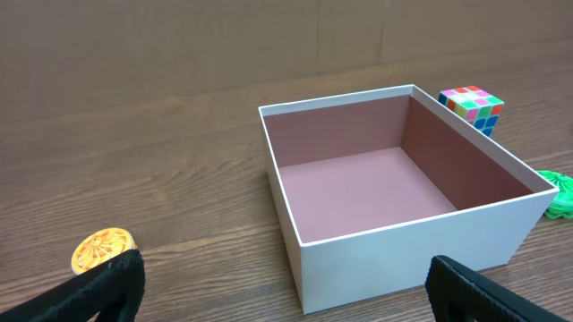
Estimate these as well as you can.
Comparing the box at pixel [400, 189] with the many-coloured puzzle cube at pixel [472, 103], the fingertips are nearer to the box.
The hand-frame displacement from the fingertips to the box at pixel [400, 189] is 0.132 m to the right, 0.103 m down and 0.217 m forward.
